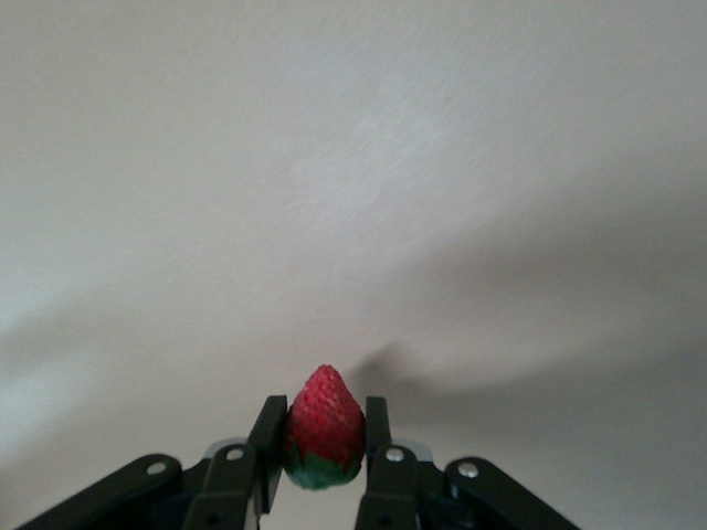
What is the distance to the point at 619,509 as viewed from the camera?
0.548ft

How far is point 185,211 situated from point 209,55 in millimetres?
73

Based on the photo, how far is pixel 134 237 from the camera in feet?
0.721

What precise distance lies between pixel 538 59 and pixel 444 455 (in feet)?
0.536

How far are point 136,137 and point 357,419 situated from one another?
174 millimetres

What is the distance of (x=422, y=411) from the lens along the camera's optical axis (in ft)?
0.609

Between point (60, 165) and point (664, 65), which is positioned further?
point (60, 165)

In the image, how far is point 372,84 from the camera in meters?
0.174

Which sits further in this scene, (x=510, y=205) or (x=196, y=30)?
(x=196, y=30)

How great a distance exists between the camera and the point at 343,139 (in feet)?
0.593

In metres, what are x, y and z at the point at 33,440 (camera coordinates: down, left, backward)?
(0.107, 0.199, -0.262)

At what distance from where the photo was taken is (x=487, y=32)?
0.158 meters

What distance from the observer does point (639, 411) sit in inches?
6.31

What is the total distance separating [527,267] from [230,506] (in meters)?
0.130

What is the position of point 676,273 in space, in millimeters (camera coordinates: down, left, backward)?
(2, -114, -151)

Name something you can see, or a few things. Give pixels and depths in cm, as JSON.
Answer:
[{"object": "strawberry", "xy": [324, 442], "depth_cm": 13.3}]

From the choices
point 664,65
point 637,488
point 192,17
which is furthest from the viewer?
point 192,17

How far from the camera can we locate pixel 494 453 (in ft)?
0.586
